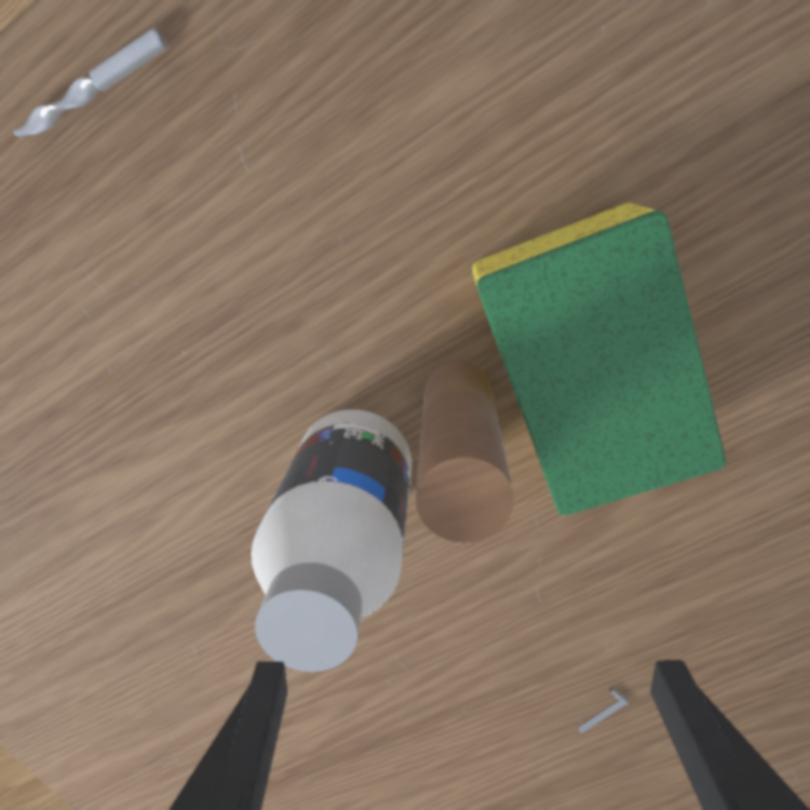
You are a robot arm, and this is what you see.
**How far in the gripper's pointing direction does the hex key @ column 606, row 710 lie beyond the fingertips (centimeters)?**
14.5cm.

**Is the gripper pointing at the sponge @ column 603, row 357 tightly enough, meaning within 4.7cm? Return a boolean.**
False

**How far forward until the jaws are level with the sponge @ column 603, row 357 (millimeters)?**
109mm.

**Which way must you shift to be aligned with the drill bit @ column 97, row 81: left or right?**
Left.

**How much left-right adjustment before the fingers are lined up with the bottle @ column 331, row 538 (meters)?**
Left 0.037m.

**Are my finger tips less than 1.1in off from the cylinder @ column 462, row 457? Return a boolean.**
False

